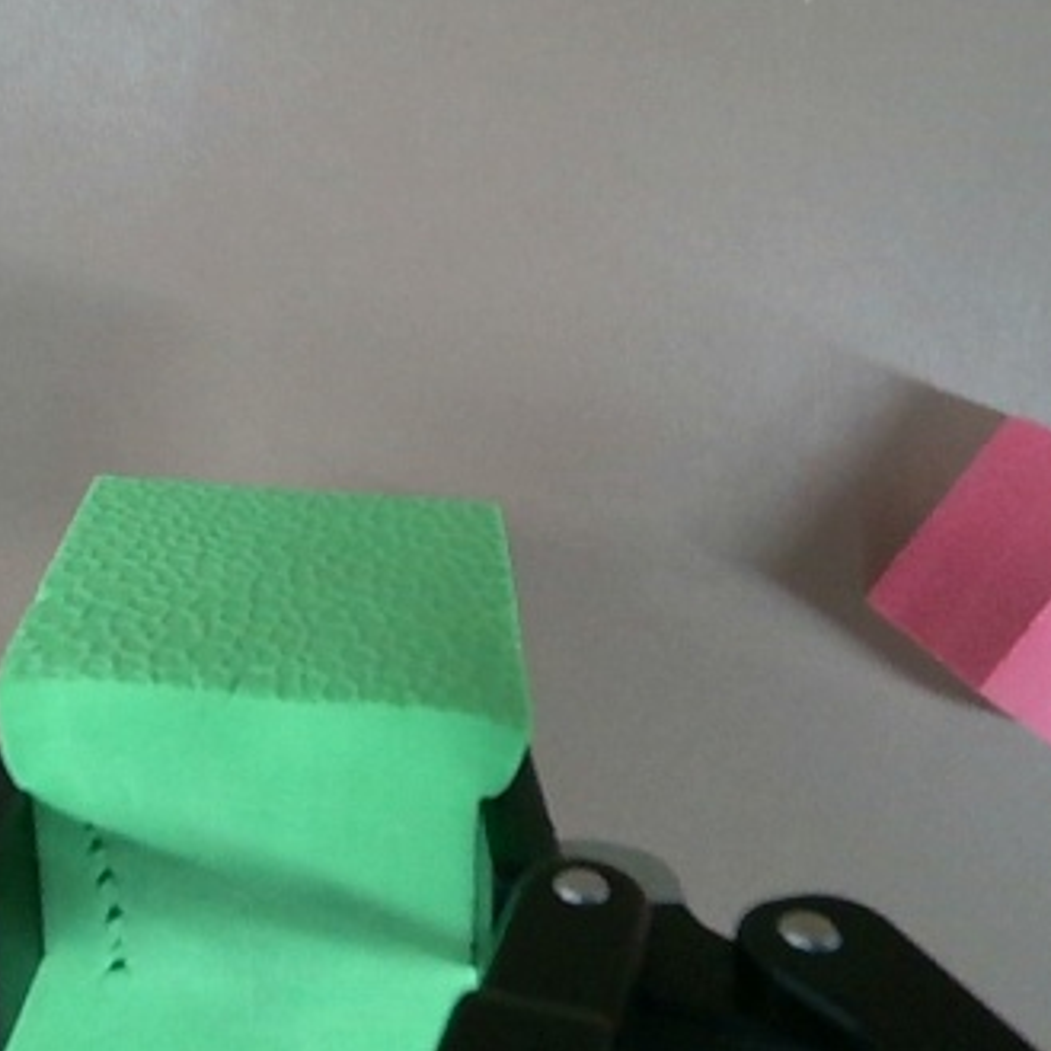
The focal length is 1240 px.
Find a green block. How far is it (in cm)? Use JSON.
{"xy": [263, 701], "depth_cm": 13.1}
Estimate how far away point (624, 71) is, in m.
0.30
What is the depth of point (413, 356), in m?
0.31
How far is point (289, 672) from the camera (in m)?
0.13
